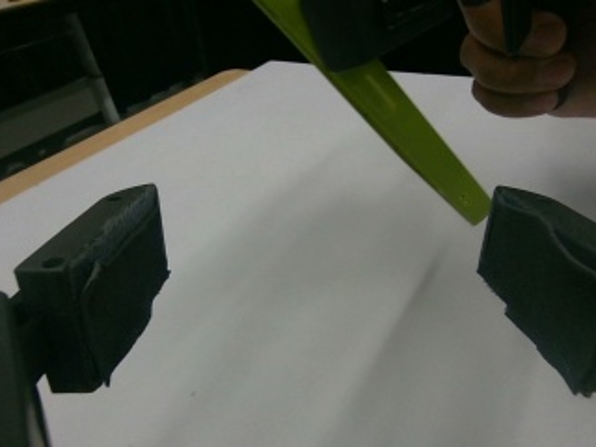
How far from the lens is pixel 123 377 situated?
21.9cm

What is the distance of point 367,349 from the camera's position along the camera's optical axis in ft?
0.715

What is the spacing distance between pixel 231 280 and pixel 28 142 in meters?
1.709

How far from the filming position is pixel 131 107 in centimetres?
227.1

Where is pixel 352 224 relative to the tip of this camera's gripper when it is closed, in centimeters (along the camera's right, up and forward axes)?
(3.2, 0.1, 19.2)

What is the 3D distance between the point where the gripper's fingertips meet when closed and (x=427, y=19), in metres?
0.068

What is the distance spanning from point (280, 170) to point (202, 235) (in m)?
0.105

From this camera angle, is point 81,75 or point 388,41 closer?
point 388,41

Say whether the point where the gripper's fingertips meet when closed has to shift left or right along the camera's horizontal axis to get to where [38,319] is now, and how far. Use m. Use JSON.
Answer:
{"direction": "left", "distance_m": 0.053}

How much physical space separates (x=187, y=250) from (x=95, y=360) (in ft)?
0.762

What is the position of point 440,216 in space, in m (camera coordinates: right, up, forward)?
(0.105, 0.005, 0.299)

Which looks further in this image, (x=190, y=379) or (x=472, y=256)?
(x=472, y=256)

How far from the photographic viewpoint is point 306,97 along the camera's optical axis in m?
0.515

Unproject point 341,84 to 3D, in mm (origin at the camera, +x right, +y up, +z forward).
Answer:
(14, 45, 131)

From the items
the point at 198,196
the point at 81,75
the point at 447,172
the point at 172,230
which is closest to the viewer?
the point at 447,172

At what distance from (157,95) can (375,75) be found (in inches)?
98.51

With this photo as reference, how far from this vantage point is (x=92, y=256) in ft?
0.236

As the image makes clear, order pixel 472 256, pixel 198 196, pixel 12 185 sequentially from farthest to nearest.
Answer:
1. pixel 12 185
2. pixel 198 196
3. pixel 472 256

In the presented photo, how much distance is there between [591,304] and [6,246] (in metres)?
0.387

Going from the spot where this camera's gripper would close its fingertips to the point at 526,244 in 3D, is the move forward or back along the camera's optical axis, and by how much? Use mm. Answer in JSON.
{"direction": "back", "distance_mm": 26}

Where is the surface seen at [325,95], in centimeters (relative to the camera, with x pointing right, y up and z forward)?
(3.4, 16.2, 51.2)

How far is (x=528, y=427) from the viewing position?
0.584 ft

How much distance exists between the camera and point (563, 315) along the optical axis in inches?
3.01

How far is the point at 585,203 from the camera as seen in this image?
294 millimetres

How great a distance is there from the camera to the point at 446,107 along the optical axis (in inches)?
17.68

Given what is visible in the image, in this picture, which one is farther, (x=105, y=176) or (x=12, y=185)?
(x=12, y=185)

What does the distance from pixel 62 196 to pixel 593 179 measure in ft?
1.511
